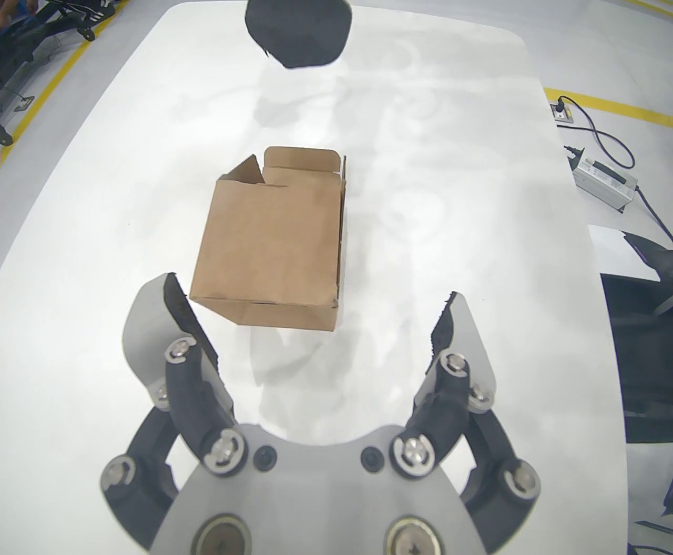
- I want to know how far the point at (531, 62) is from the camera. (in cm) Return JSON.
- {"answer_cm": 34.1}
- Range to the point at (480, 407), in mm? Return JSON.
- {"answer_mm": 77}
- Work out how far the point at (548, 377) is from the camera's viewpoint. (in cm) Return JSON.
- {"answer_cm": 19.4}
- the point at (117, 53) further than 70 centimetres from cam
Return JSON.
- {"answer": true}
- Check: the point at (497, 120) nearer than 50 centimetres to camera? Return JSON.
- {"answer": true}
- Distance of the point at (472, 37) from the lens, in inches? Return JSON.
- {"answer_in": 14.1}
